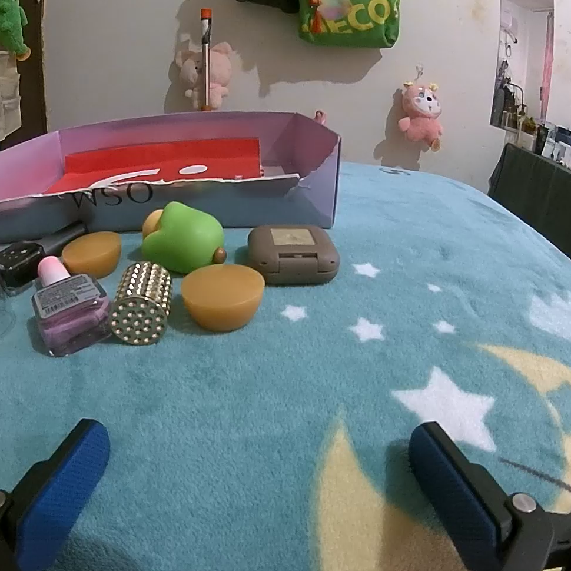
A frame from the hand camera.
Ignore everything else; how wide is the brown case located at [282, 252], in meters? Number only. 0.047
Ignore everything else; how wide is the green toy located at [188, 239], in meters? Number only. 0.041
How far into the scene is the green toy located at [188, 239], counting from the camera, in meters? Number only. 0.182
Who is nearer to the camera, the low purple box located at [1, 202] or the studded gold cylinder located at [145, 289]? studded gold cylinder
Tell me how far into the scene the brown case located at [282, 252] sits, measured from the camera. I need it in meters. Number only. 0.181
